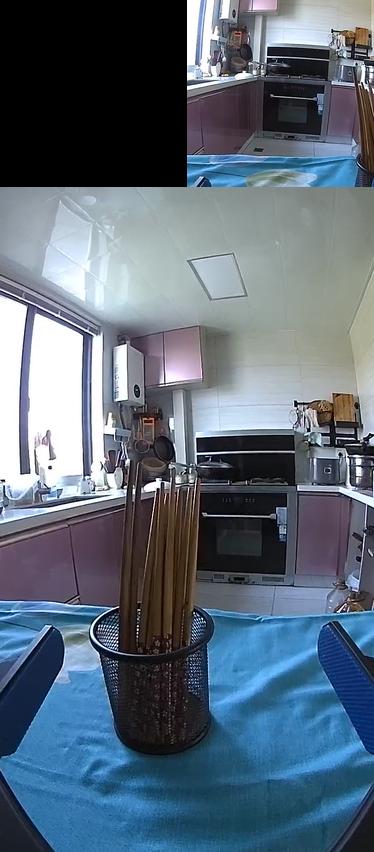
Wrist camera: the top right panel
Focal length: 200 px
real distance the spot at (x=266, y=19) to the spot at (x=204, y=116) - 2.19m
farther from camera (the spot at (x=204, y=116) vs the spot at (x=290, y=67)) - the spot at (x=290, y=67)
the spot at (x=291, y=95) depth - 2.46m
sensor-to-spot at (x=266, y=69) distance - 2.79m
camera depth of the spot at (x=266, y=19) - 2.94m
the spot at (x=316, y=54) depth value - 2.79m
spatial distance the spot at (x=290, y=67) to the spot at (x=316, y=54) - 0.41m
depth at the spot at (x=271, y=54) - 2.87m
